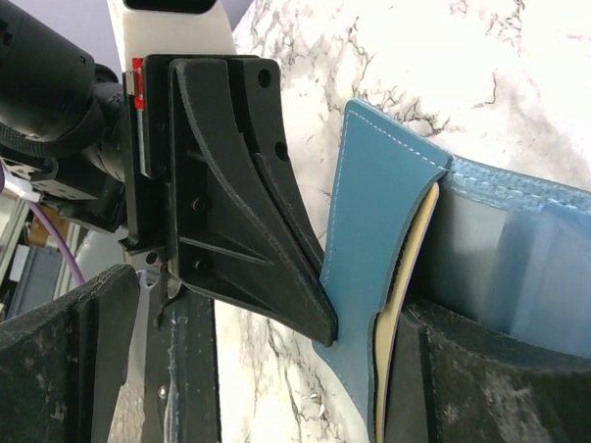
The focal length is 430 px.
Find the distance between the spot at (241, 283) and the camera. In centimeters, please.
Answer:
19.0 centimeters
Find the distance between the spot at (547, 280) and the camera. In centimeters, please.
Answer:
10.1 centimeters
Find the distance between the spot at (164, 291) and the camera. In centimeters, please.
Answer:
42.9 centimeters
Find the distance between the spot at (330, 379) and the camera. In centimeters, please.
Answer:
22.8 centimeters
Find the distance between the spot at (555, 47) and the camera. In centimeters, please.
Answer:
19.0 centimeters
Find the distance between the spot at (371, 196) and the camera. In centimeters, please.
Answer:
13.7 centimeters
